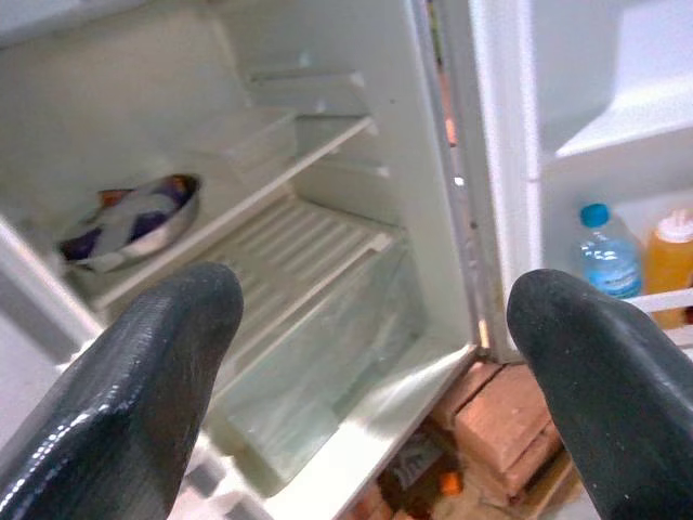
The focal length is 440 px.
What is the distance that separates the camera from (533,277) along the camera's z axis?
93mm

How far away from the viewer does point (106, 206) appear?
0.50 metres

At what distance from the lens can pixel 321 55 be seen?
22.01 inches

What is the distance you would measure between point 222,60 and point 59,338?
1.709ft

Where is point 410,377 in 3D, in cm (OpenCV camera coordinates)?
(10.3, 19.6, 73.8)

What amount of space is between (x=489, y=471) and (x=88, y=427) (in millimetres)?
797

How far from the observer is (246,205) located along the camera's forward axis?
1.580ft

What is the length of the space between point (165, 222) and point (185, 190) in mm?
76

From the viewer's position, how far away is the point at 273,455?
614 mm

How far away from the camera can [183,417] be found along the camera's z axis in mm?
73

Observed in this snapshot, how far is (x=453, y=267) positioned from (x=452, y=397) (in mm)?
240

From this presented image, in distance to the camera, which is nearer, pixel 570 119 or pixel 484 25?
pixel 484 25

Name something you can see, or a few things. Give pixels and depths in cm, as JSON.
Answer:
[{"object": "dark bowl", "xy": [129, 218], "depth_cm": 45.6}]

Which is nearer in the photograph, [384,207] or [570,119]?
[570,119]

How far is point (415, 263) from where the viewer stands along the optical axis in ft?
2.33

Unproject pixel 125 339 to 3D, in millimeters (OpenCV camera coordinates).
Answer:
(-33, 12, 64)

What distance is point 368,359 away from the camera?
711 millimetres
